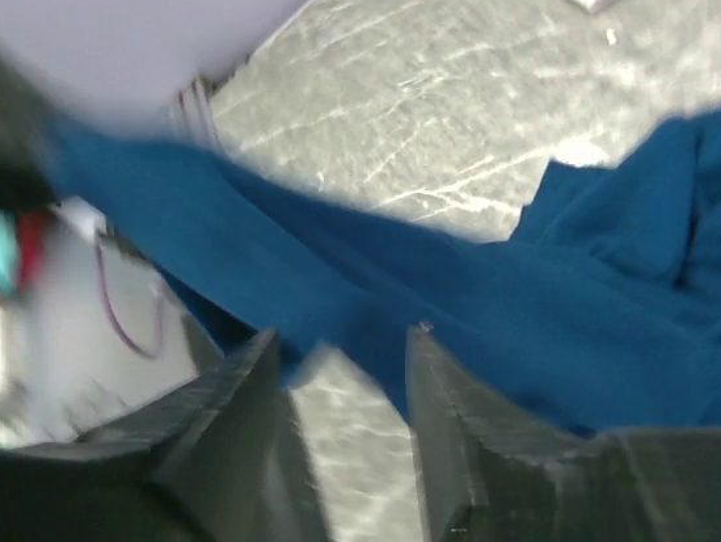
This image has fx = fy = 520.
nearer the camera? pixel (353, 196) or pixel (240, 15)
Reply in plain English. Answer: Of pixel (353, 196) and pixel (240, 15), nearest the camera position is pixel (353, 196).
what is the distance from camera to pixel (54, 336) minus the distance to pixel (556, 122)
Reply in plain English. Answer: The depth of pixel (54, 336) exceeds that of pixel (556, 122) by 0.372m.
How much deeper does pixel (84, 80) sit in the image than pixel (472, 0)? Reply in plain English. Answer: Subtracting the depth of pixel (472, 0) from that of pixel (84, 80) gives 0.185m.
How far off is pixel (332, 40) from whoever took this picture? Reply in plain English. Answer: The distance from the camera to pixel (332, 40) is 0.637m.
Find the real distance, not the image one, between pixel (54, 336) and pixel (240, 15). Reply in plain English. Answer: Measured point to point, pixel (54, 336) and pixel (240, 15) are 0.576m apart.
